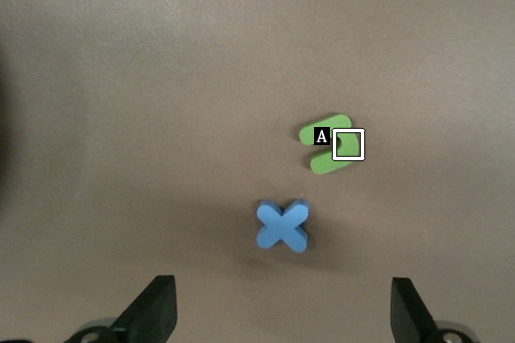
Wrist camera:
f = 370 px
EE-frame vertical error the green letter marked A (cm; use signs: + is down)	-7
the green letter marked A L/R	right
